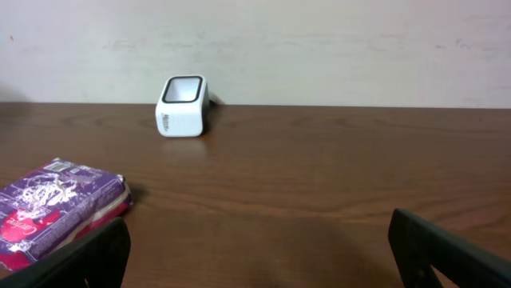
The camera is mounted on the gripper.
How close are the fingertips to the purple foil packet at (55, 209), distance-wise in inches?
10.6
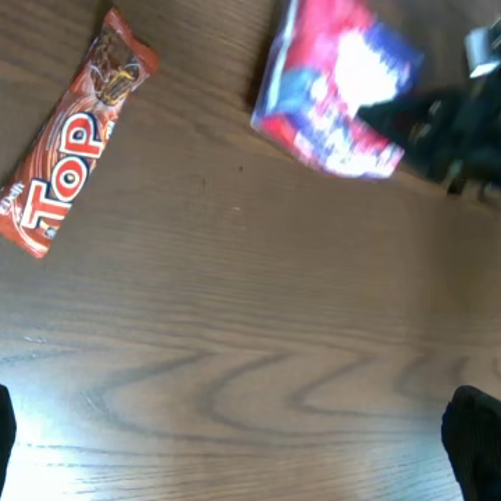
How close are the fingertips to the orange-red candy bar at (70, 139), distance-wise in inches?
10.6
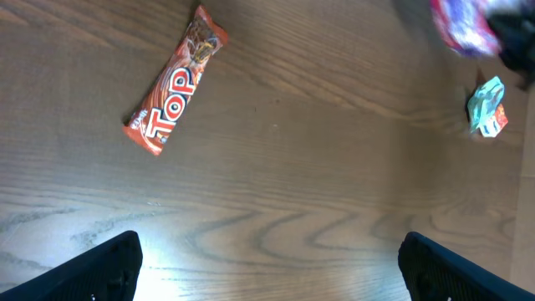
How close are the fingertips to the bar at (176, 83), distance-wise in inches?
10.6
